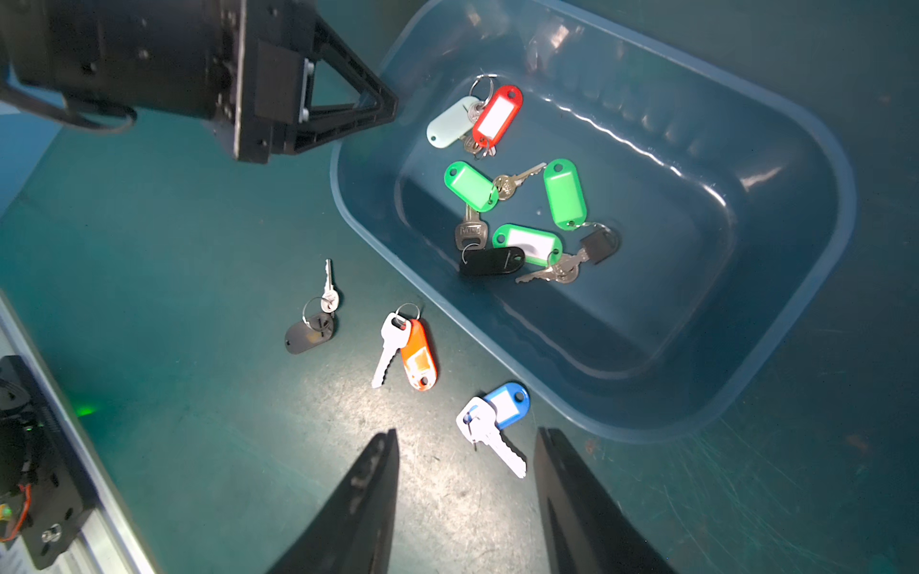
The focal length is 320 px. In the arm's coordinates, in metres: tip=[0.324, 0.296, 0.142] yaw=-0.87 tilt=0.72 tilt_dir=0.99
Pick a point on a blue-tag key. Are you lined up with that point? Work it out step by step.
Blue-tag key: at (505, 404)
Going straight down, the gripper lands at: (512, 404)
Error right in the picture ~ -0.005 m
Error up in the picture ~ 0.000 m
Picture right, in the arm's axes = (cos(yaw), sin(yaw)) = (cos(-0.87), sin(-0.87)) = (0.645, -0.764)
Picture up, in the arm's axes = (-sin(yaw), cos(yaw)) = (0.764, 0.645)
Move = error right * picture right + error up * picture up = -0.005 * (0.645, -0.764) + 0.000 * (0.764, 0.645) = (-0.003, 0.004) m
Target = tip + move = (0.324, 0.296) + (-0.003, 0.004) = (0.321, 0.300) m
Length of the move = sqrt((-0.003)**2 + 0.004**2) = 0.005 m
Lined up (within 0.02 m)? 0.005 < 0.02, so yes
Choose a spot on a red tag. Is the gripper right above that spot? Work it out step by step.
Red tag: at (497, 116)
Going straight down, the gripper lands at: (512, 404)
Error right in the picture ~ -0.004 m
Error up in the picture ~ 0.195 m
Picture right, in the arm's axes = (cos(yaw), sin(yaw)) = (cos(-0.87), sin(-0.87)) = (0.645, -0.764)
Picture up, in the arm's axes = (-sin(yaw), cos(yaw)) = (0.764, 0.645)
Move = error right * picture right + error up * picture up = -0.004 * (0.645, -0.764) + 0.195 * (0.764, 0.645) = (0.146, 0.129) m
Target = tip + move = (0.324, 0.296) + (0.146, 0.129) = (0.470, 0.425) m
Length of the move = sqrt(0.146**2 + 0.129**2) = 0.195 m
Lined up (within 0.02 m)? 0.195 >= 0.02, so no
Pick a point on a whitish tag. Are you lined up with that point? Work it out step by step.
Whitish tag: at (448, 128)
Going straight down, the gripper lands at: (512, 404)
Error right in the picture ~ -0.043 m
Error up in the picture ~ 0.191 m
Picture right, in the arm's axes = (cos(yaw), sin(yaw)) = (cos(-0.87), sin(-0.87)) = (0.645, -0.764)
Picture up, in the arm's axes = (-sin(yaw), cos(yaw)) = (0.764, 0.645)
Move = error right * picture right + error up * picture up = -0.043 * (0.645, -0.764) + 0.191 * (0.764, 0.645) = (0.118, 0.156) m
Target = tip + move = (0.324, 0.296) + (0.118, 0.156) = (0.442, 0.452) m
Length of the move = sqrt(0.118**2 + 0.156**2) = 0.196 m
Lined up (within 0.02 m)? 0.196 >= 0.02, so no
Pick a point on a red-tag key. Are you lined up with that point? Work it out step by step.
Red-tag key: at (417, 354)
Going straight down, the gripper lands at: (512, 404)
Error right in the picture ~ -0.069 m
Error up in the picture ~ 0.030 m
Picture right, in the arm's axes = (cos(yaw), sin(yaw)) = (cos(-0.87), sin(-0.87)) = (0.645, -0.764)
Picture up, in the arm's axes = (-sin(yaw), cos(yaw)) = (0.764, 0.645)
Move = error right * picture right + error up * picture up = -0.069 * (0.645, -0.764) + 0.030 * (0.764, 0.645) = (-0.022, 0.072) m
Target = tip + move = (0.324, 0.296) + (-0.022, 0.072) = (0.302, 0.368) m
Length of the move = sqrt((-0.022)**2 + 0.072**2) = 0.075 m
Lined up (within 0.02 m)? 0.075 >= 0.02, so no
